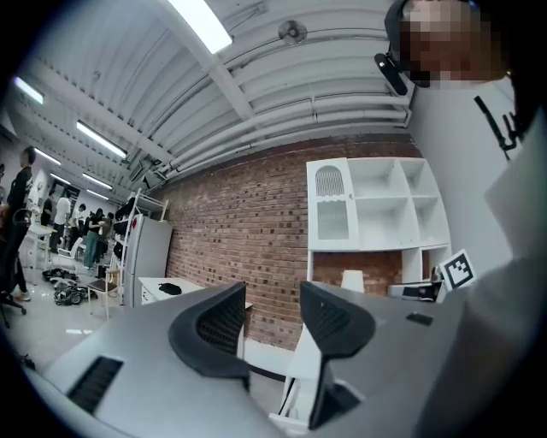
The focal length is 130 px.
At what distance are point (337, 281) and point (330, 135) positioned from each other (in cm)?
155.1

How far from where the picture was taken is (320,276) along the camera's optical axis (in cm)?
96.1

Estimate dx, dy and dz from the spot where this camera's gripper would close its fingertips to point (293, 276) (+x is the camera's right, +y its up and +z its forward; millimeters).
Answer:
(171, -456, 932)

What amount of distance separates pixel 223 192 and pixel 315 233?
53.95 inches

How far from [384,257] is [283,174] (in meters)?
1.25

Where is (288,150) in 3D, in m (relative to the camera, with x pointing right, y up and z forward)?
(0.194, 0.831, 1.476)

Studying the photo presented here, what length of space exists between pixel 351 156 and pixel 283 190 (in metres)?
0.81

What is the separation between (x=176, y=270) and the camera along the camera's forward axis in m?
1.62

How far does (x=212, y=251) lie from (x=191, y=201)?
3.432 feet

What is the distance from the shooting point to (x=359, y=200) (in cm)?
75.9

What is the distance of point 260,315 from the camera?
103.1cm

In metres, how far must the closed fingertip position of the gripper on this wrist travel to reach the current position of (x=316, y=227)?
0.72

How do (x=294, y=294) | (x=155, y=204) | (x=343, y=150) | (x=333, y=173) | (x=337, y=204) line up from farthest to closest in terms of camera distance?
(x=155, y=204) → (x=343, y=150) → (x=294, y=294) → (x=333, y=173) → (x=337, y=204)

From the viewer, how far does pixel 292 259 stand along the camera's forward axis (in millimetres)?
1089

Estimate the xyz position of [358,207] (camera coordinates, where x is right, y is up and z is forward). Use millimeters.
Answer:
(638, 75, 856)

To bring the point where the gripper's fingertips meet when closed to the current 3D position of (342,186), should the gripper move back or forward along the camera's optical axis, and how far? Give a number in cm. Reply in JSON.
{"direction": "forward", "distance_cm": 67.7}

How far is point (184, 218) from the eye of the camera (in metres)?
1.87

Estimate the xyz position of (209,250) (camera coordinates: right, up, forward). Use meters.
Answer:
(-0.772, -0.402, 1.469)

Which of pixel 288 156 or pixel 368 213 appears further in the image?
pixel 288 156

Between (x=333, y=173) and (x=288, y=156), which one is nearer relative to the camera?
(x=333, y=173)

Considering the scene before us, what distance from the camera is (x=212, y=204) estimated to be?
1683 millimetres

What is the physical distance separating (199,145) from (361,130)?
6.826 ft

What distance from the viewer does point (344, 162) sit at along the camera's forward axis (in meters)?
0.83

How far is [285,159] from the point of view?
4.727 feet

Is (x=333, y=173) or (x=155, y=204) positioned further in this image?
(x=155, y=204)

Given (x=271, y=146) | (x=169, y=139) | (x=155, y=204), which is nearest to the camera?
(x=271, y=146)

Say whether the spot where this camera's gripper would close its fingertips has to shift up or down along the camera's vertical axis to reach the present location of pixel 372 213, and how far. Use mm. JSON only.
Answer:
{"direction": "up", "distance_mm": 86}
